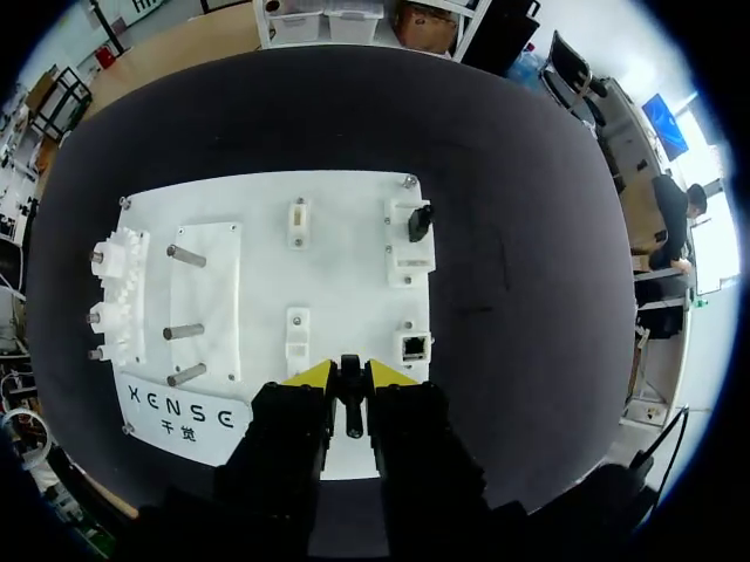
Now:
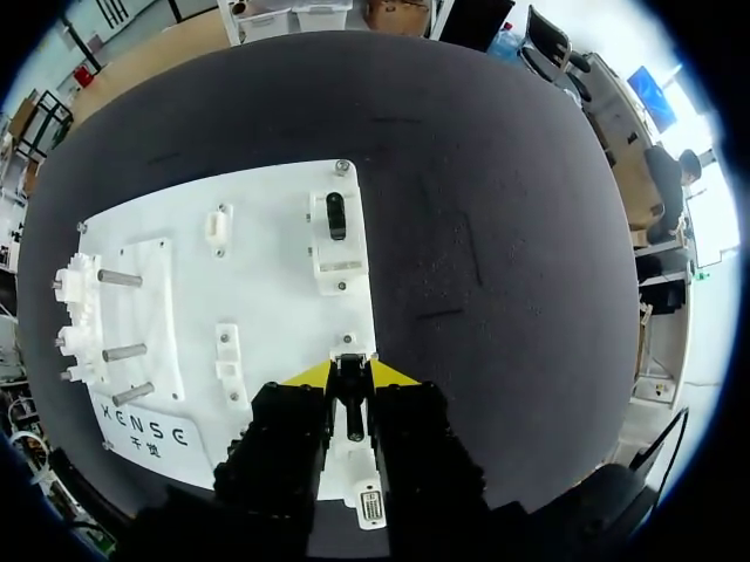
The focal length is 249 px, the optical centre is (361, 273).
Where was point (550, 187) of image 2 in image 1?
[565, 212]
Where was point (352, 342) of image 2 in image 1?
[412, 328]
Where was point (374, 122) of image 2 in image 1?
[430, 143]
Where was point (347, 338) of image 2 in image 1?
[408, 325]
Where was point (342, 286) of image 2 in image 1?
[408, 280]
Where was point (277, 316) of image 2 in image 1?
[348, 303]
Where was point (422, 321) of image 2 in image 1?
[463, 315]
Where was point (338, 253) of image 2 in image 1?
[412, 252]
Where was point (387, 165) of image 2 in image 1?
[441, 183]
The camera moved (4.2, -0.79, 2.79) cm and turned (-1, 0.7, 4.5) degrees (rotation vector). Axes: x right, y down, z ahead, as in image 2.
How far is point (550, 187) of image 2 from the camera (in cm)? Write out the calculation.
Match in image 1: (565, 212)
Lens distortion: too large to triangulate
Estimated depth: about 19.2 cm
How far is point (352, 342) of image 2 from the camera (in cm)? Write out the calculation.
Match in image 1: (412, 328)
Lens distortion: small
With the camera's turn undone = (412, 328) rotated by (1, -0.7, -4.5) degrees = (413, 319)
Parallax in x = 413 - 352 = 61 px
Pixels from centre = 413 - 361 = 52 px
Depth = (focal length * move right - pixels from centre * move ahead) / parallax = (249 * 4.2 - 52 * 2.79) / 61 = (1045.8 - 145.08) / 61 = 900.72 / 61 = 14.8 cm
